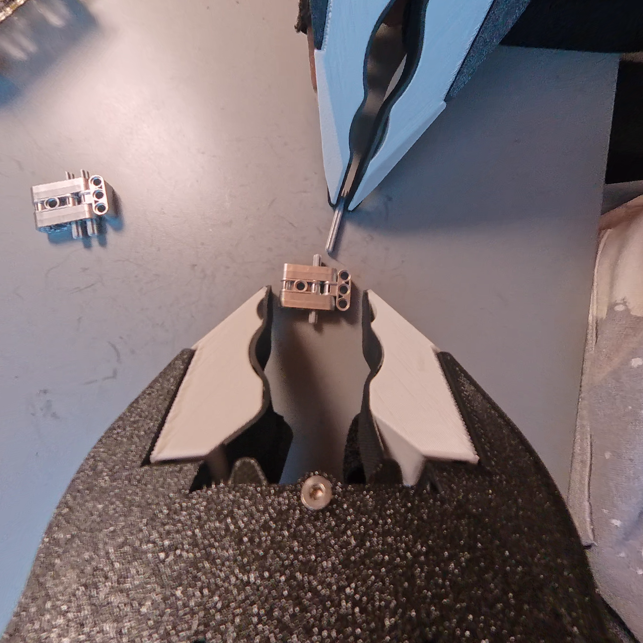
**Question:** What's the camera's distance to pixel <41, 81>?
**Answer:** 163 millimetres

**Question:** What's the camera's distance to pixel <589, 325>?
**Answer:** 160 millimetres

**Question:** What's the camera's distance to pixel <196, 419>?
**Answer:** 70 millimetres

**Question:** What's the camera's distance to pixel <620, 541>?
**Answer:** 119 millimetres

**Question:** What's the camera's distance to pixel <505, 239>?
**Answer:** 166 millimetres

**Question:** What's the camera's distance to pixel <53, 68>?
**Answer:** 165 millimetres

